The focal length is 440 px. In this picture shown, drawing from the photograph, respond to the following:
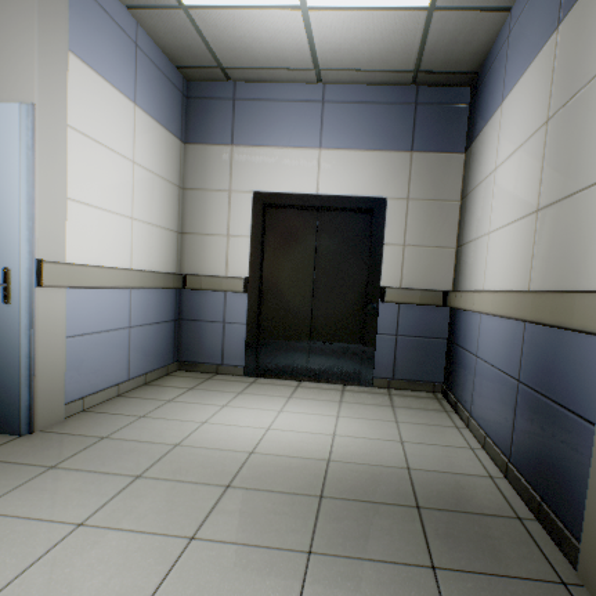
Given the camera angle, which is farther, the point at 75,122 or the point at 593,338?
the point at 75,122

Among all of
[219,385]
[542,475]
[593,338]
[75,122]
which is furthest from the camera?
[219,385]

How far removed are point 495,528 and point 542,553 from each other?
0.23m

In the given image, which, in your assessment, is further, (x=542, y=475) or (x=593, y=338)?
(x=542, y=475)

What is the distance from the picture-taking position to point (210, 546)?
1.76 m

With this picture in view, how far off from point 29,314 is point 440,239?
152 inches

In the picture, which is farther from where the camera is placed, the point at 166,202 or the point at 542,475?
the point at 166,202

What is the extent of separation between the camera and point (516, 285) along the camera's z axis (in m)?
2.76

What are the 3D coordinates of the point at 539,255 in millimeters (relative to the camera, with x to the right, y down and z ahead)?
(1354, -232, 2432)

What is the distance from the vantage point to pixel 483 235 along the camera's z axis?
370 centimetres

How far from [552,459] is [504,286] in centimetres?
133

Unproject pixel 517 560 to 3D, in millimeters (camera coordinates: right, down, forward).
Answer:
(925, 1107, 1734)

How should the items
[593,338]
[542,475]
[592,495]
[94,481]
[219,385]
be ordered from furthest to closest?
1. [219,385]
2. [94,481]
3. [542,475]
4. [593,338]
5. [592,495]

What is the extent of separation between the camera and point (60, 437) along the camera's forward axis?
2.92 metres

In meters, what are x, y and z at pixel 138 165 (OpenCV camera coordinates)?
(-1.45, -1.20, 4.26)

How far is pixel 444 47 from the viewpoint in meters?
4.08

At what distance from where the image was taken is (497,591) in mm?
1540

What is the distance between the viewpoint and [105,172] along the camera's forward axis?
3.75m

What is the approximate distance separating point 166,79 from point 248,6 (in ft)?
4.38

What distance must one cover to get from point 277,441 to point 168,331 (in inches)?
96.8

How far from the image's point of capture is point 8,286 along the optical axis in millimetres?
2802

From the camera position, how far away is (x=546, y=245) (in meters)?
2.35

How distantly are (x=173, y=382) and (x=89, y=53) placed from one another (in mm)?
2942
